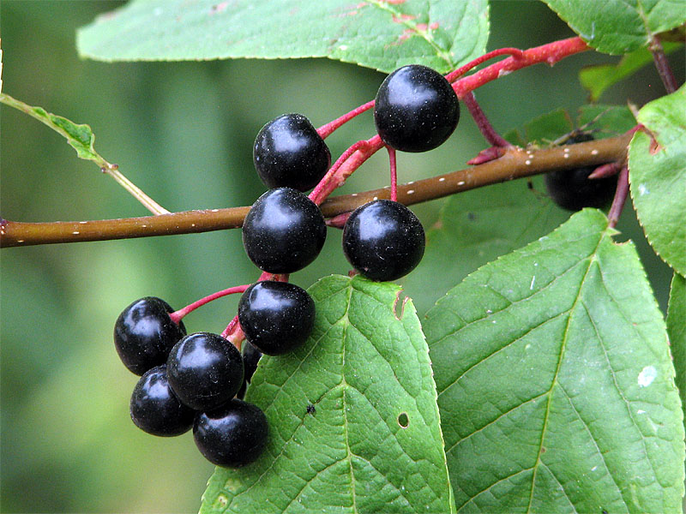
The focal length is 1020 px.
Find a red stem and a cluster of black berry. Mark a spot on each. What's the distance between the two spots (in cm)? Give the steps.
Red stem: pixel (459, 88), depth ~ 10.0 cm
Cluster of black berry: pixel (279, 250), depth ~ 8.9 cm
Gap in the image plane ~ 2.3 cm
Depth gap = 10.0 - 8.9 = 1.1 cm
Total distance = sqrt(gap in the image plane**2 + depth gap**2) = sqrt(2.3**2 + 1.1**2) = 2.5 cm
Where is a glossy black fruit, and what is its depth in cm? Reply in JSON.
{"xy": [416, 109], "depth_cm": 9.1}
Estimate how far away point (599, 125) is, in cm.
12.7
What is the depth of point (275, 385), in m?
0.094
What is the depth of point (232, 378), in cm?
9.0
